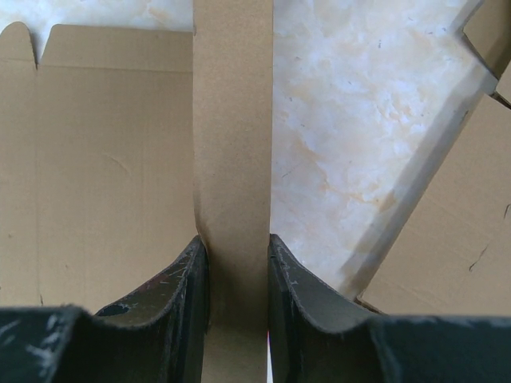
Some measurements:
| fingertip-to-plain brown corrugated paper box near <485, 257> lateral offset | right: 181 mm |
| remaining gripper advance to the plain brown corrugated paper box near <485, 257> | 47 mm |
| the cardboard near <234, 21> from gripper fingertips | 85 mm |
